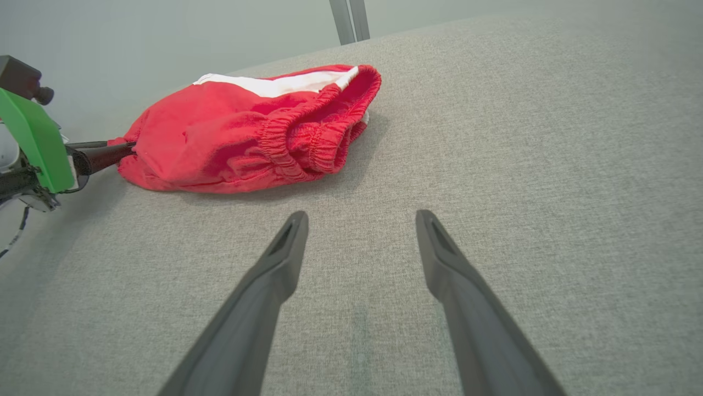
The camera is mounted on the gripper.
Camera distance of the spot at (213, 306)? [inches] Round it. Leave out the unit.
7
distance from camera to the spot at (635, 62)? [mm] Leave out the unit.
228
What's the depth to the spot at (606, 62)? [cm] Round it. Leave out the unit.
23
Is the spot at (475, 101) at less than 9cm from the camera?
no
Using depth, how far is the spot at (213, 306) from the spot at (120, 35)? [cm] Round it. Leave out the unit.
82
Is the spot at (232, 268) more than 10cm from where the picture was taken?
yes
